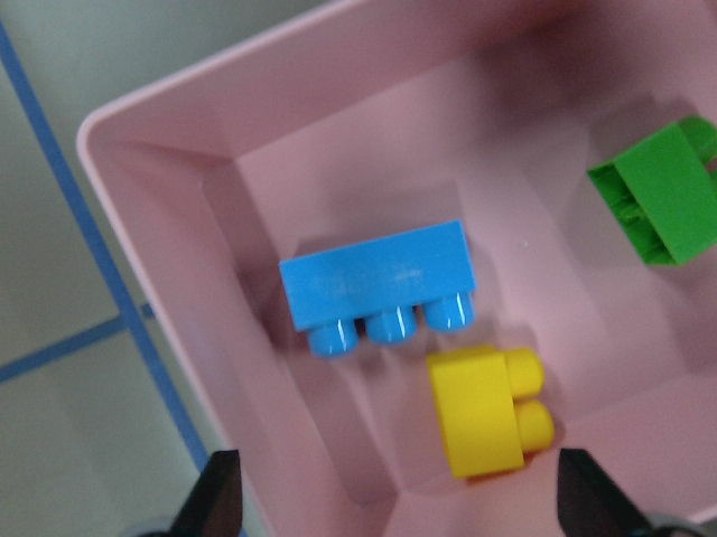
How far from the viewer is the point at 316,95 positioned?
0.263 m

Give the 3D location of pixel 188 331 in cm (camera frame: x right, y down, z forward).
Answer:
(-6.9, 2.5, 20.8)

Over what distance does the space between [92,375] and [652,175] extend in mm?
329

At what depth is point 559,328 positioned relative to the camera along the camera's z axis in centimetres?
29.5

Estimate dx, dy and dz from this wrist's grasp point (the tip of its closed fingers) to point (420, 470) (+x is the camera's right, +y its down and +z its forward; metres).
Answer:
(0.022, 0.059, 0.142)

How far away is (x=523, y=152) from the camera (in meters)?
0.291

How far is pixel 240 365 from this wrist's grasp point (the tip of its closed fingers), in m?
0.108

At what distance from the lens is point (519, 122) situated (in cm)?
29.1

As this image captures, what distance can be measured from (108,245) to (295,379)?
136 millimetres

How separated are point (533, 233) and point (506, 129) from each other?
2.38 inches

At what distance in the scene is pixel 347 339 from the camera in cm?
27.1

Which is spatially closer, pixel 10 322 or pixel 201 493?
pixel 201 493

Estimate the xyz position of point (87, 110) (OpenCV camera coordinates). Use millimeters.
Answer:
(-161, -95, 305)

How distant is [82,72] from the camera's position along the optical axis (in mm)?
304

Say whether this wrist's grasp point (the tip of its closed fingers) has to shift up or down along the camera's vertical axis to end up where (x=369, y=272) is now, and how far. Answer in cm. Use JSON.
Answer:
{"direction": "up", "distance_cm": 5.7}

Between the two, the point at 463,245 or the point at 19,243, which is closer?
the point at 463,245

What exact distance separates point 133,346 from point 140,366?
0.042ft

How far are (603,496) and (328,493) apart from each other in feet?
0.609

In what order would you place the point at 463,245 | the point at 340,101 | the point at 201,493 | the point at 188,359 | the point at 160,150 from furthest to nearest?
the point at 340,101
the point at 463,245
the point at 160,150
the point at 188,359
the point at 201,493

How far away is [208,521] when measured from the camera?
0.115m

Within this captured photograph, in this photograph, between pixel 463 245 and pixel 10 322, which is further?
pixel 10 322

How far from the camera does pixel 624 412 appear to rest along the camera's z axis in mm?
288

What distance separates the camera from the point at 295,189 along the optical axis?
0.298m

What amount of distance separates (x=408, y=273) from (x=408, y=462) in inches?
4.61

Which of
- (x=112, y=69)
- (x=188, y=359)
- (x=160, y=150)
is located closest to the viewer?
(x=188, y=359)

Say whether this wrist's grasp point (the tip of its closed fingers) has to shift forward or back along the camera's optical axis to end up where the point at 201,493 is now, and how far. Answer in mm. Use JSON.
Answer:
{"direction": "back", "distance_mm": 39}

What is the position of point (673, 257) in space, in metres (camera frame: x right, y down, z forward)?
(0.156, -0.006, 0.260)
